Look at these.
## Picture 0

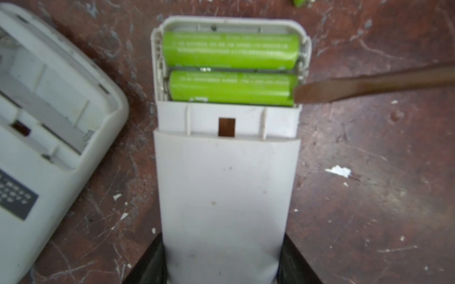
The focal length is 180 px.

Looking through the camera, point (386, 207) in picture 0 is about 8.9 cm away.
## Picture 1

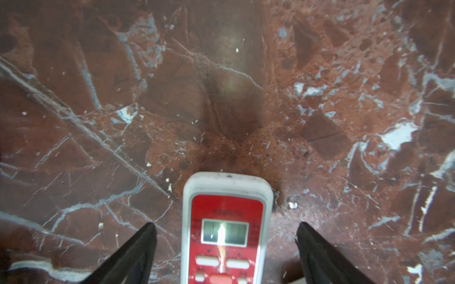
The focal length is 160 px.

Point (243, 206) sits 9.3 cm from the camera.
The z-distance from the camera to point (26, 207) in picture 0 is 7.6 cm.
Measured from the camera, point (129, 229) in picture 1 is 11.6 cm away.
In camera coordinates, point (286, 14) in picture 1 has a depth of 9.0 cm.
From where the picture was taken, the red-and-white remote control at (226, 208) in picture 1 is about 9.3 cm away.
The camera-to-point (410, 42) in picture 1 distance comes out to 9.1 cm.
